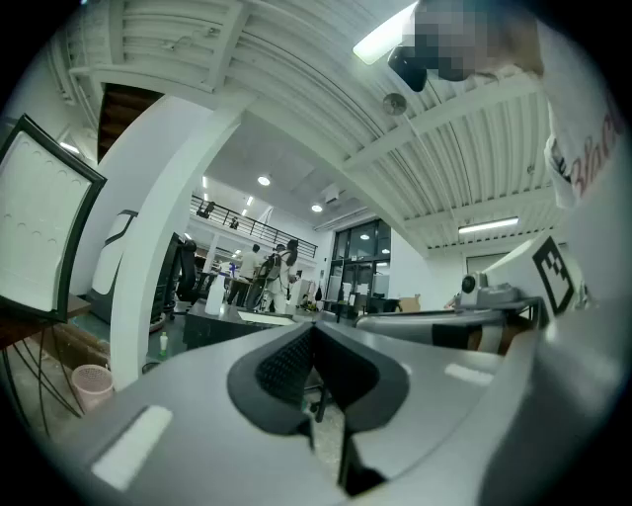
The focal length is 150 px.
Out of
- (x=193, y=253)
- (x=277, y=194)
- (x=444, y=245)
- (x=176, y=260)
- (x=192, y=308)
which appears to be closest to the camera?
(x=192, y=308)

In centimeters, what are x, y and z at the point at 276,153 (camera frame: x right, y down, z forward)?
(-139.5, -353.4, 466.7)

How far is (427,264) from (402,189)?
9.770ft

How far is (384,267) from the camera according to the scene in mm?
5287

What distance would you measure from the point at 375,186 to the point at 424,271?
10.712ft

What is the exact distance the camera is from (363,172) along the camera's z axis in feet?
6.329

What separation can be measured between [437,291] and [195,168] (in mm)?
5247

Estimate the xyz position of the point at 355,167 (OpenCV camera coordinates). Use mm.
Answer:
(515, -1099, 1739)

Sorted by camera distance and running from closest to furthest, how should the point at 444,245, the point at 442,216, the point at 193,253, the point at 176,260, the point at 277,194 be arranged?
the point at 176,260
the point at 193,253
the point at 442,216
the point at 444,245
the point at 277,194

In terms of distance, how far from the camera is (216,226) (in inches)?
201.06

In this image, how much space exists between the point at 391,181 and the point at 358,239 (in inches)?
189.00

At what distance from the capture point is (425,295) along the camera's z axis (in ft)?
11.871

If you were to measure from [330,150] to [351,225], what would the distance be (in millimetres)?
5346

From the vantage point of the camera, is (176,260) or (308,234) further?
(308,234)

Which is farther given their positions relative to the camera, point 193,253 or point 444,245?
point 444,245

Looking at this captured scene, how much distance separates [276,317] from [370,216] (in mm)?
5705

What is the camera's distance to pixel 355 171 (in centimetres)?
185.5

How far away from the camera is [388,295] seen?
4.443 m

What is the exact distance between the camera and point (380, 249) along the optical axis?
5599mm

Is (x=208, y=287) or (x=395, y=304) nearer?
(x=395, y=304)

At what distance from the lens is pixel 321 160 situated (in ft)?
5.336

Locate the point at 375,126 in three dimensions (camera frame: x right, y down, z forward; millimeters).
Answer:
(654, -1355, 1260)

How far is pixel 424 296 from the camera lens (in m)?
3.625
